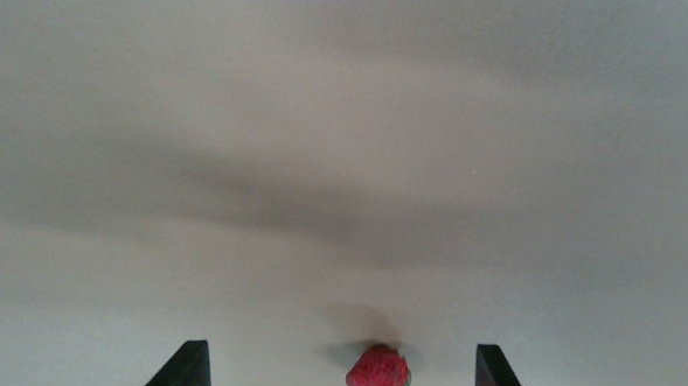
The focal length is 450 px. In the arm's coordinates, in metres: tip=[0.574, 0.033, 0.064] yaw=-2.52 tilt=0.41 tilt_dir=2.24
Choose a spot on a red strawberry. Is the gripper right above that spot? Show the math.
Red strawberry: at (380, 374)
Where the gripper would land: (349, 235)
Error right in the picture ≈ 0.014 m
Error up in the picture ≈ -0.084 m
Picture right, in the arm's axes = (cos(yaw), sin(yaw)) = (cos(-2.52), sin(-2.52)) = (-0.813, -0.582)
Picture up, in the arm's axes = (-sin(yaw), cos(yaw)) = (0.582, -0.813)
Move = error right × picture right + error up × picture up = 0.014 × (-0.813, -0.582) + (-0.084) × (0.582, -0.813) = (-0.060, 0.060) m
New position = tip + move = (0.574, 0.033) + (-0.060, 0.060) = (0.514, 0.093) m
Distance to move = √((-0.060)² + 0.060²) = 0.085 m
Lined up (within 0.02 m)? 0.085 ≥ 0.02, so no
